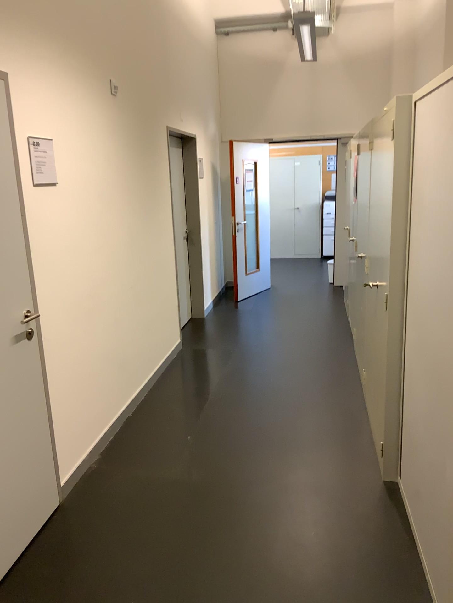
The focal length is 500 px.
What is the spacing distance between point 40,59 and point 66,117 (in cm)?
32

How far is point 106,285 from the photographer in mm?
3139

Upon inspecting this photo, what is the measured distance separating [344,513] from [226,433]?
99 cm

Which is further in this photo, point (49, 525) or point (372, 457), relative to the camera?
point (372, 457)

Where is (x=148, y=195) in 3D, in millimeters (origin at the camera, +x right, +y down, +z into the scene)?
(-606, -785, 3957)

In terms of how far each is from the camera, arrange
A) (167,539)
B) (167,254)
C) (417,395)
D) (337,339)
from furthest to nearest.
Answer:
(337,339) → (167,254) → (167,539) → (417,395)

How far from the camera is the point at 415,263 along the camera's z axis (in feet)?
7.07

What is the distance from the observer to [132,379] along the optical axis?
3.65 meters

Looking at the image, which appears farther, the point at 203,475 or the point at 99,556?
the point at 203,475

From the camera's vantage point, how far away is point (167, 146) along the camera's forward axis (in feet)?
14.5

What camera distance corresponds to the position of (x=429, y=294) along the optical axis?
204 centimetres

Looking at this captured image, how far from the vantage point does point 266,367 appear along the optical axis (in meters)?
4.24

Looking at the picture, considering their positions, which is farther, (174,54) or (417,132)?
(174,54)

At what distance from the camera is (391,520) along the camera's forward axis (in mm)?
2320

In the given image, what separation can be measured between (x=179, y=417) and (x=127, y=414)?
366mm

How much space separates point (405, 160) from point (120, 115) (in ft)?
6.58

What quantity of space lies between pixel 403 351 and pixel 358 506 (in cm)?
81

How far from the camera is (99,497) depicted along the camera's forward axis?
8.44 feet

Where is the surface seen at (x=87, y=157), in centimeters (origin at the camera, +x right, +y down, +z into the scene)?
(-79, -78, 285)

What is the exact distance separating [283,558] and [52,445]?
3.91ft

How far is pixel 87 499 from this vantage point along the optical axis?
8.40 ft

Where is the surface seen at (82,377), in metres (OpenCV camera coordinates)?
(-0.80, 0.46, 2.80)

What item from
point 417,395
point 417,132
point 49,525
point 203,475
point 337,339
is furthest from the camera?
point 337,339
